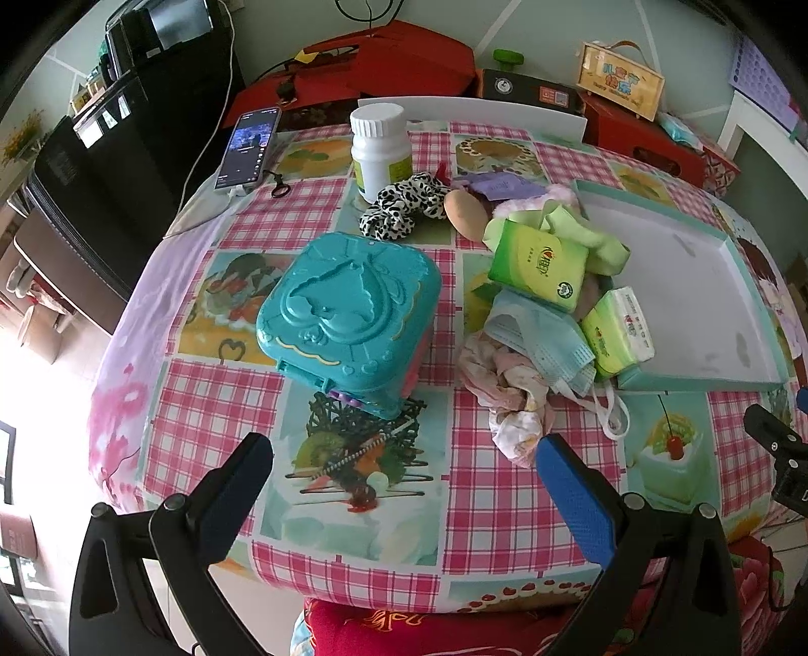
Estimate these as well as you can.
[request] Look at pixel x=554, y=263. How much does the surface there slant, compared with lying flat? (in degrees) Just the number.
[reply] 26
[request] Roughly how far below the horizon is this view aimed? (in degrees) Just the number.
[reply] 60
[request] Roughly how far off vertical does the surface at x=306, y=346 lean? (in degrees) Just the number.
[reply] 75
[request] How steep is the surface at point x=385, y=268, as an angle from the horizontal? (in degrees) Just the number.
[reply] 7
